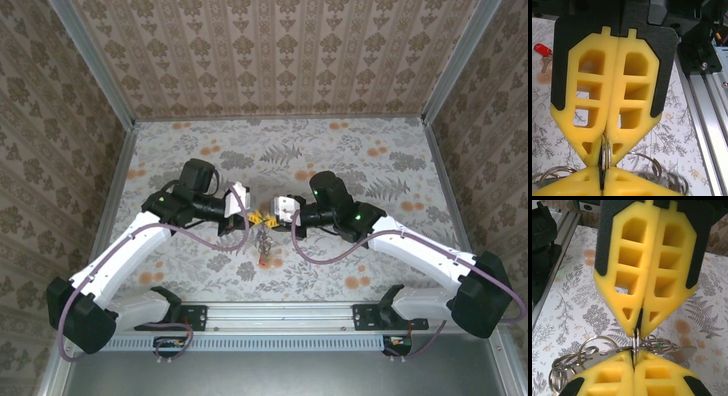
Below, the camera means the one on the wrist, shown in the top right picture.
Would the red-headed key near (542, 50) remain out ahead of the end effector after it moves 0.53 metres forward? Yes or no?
No
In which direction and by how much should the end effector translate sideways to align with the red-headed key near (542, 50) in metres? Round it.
left by 0.12
